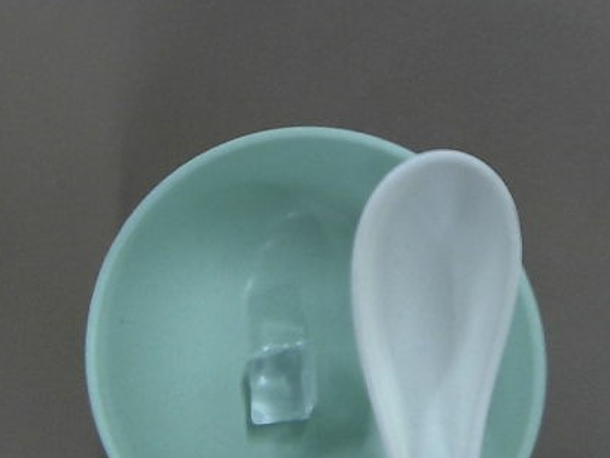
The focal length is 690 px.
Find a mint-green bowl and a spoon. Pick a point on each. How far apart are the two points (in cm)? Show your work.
Mint-green bowl: pixel (173, 326), depth: about 23.0 cm
Spoon: pixel (433, 310), depth: about 15.8 cm
Gap in the image plane: about 8.3 cm
Depth gap = 23.0 - 15.8 = 7.2 cm
Distance = sqrt(gap in the image plane^2 + depth gap^2) = sqrt(8.3^2 + 7.2^2) = 11.0 cm
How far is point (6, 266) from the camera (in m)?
0.270
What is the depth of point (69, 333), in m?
0.266
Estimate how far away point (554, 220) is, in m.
0.244
